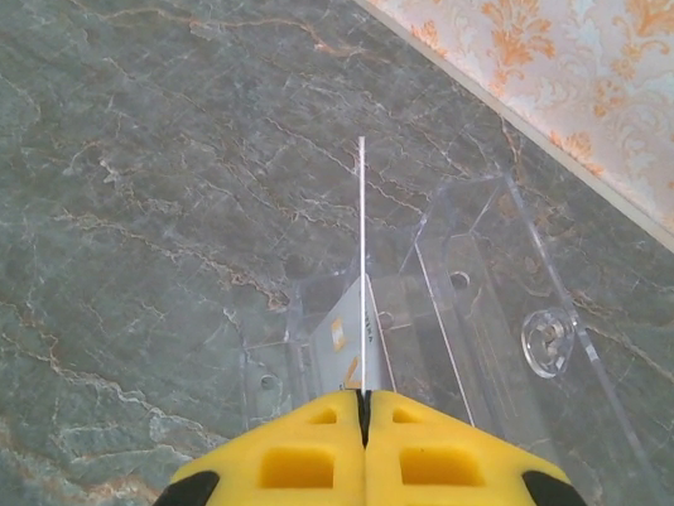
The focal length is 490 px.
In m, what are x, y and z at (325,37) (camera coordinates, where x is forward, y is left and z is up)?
(0.351, 0.009, 0.156)

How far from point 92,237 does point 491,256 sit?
20.6cm

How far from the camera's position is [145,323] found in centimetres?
23.5

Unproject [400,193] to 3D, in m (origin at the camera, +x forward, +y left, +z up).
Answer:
(0.273, -0.036, 0.033)

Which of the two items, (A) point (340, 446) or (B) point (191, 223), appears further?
(B) point (191, 223)

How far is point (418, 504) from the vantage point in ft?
0.187

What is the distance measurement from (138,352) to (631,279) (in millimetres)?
241

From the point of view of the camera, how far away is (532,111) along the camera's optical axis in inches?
12.35

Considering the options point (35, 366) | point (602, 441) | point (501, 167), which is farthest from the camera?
point (501, 167)

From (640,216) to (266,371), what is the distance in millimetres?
216

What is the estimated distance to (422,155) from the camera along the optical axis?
28.8cm

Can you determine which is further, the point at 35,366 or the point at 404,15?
the point at 404,15

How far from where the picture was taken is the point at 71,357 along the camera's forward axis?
0.227 m

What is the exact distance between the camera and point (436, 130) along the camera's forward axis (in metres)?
0.299

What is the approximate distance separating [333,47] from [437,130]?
0.105 m

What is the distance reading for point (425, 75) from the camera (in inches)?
12.88

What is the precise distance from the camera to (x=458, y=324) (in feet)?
0.757

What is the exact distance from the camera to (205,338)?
0.231 m

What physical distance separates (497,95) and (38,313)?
0.296 meters

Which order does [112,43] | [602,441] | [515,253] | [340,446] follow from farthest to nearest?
[112,43]
[515,253]
[602,441]
[340,446]

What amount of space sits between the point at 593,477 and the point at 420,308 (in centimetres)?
9.9

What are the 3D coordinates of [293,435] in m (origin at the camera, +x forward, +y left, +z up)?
(0.074, 0.006, -0.027)
